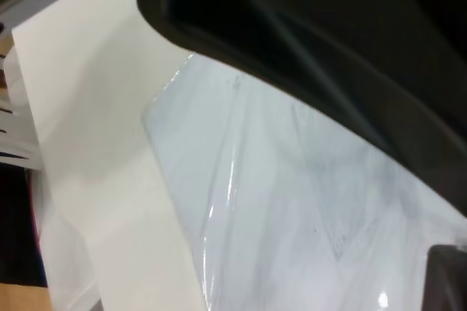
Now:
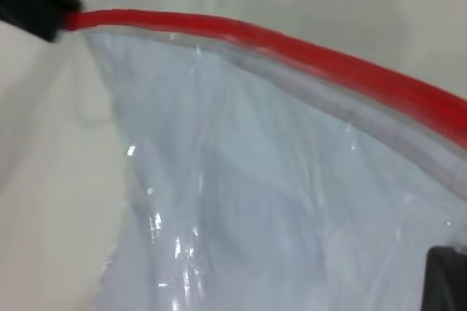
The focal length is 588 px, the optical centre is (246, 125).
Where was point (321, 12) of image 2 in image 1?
out of view
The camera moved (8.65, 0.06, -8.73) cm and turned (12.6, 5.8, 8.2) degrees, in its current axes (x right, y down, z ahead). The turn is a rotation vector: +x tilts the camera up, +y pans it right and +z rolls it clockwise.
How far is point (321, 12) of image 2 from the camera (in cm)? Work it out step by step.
In image 1: out of view, so can't triangulate
Depth by eye ≈ 31.9 cm
